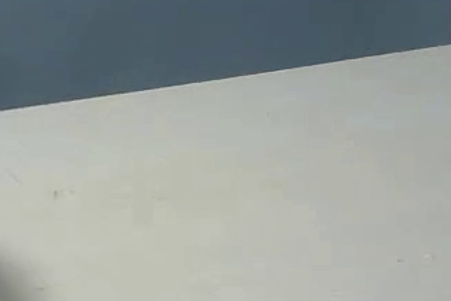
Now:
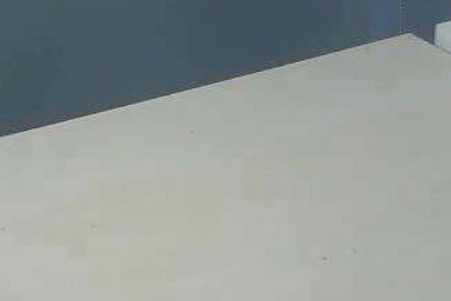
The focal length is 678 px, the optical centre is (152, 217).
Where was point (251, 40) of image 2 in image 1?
[339, 28]
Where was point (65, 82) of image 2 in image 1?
[144, 51]
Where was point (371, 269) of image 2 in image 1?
[446, 279]
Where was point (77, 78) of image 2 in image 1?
[157, 48]
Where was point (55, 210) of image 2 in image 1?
[124, 179]
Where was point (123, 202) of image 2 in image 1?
[192, 179]
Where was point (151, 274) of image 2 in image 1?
[214, 254]
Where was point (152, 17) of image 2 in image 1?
out of view
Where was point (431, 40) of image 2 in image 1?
out of view
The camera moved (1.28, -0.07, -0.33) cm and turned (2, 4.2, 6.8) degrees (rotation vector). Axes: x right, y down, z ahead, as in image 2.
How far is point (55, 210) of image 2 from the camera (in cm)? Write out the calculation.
Same point in image 1: (124, 179)
Lens distortion: small
With the camera's turn undone = (124, 179) rotated by (-2, -4.2, -6.8) degrees = (71, 209)
Disparity in x = 71 - 55 = 16 px
Pixels from centre = 71 - 152 = -81 px
Depth = (focal length × move right - pixels from centre × move ahead) / disparity = (678 × 1.28 - (-81) × (-0.33)) / 16 = (867.84 - 26.73) / 16 = 841.11 / 16 = 52.6 cm
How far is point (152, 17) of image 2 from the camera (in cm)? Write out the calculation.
Same point in image 1: out of view, so can't triangulate
Estimated depth ≈ 71.0 cm
